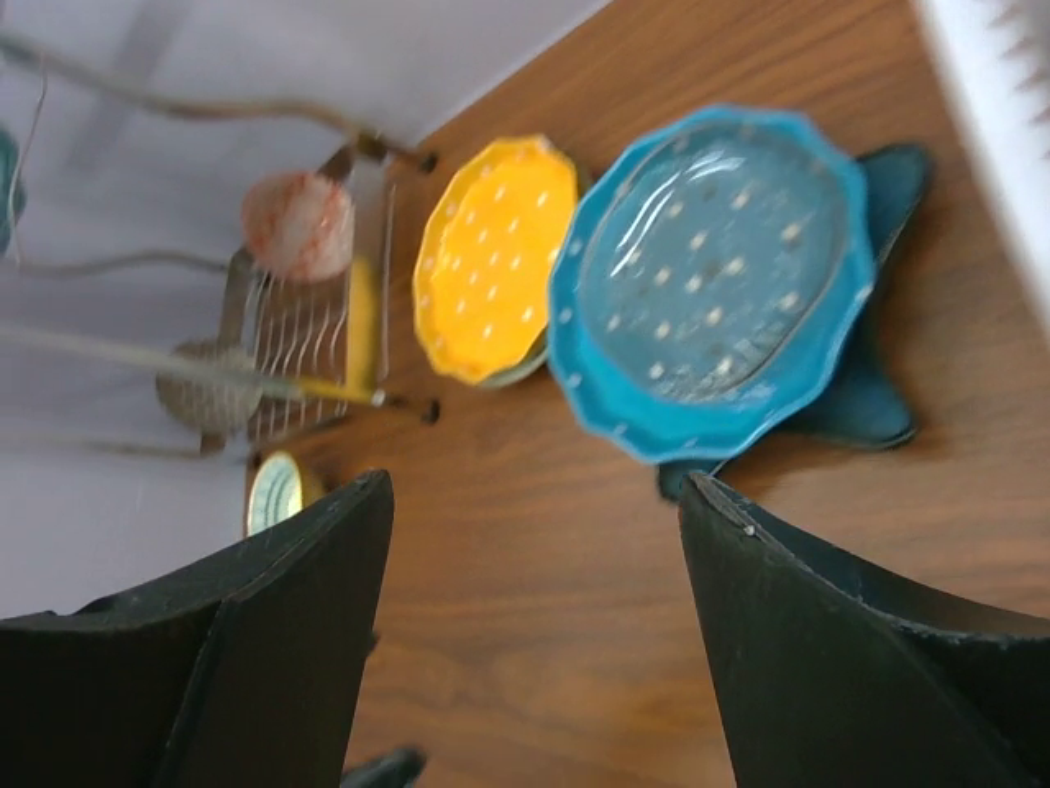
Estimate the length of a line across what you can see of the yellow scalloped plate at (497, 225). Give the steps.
Real span ≈ 19.4 cm
Edge pixels: (460, 379), (520, 138)
Span in the image = √((520 - 460)² + (379 - 138)²) = 248 px
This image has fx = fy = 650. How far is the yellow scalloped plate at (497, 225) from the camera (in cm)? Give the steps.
Depth = focal length · real span / span in the image = 650 · 19.4 / 248 = 50.8 cm
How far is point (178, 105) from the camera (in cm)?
48.5
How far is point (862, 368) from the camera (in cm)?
30.4
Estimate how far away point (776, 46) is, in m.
0.40
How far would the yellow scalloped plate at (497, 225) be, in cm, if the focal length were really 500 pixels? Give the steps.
Depth = focal length · real span / span in the image = 500 · 19.4 / 248 = 39.1 cm
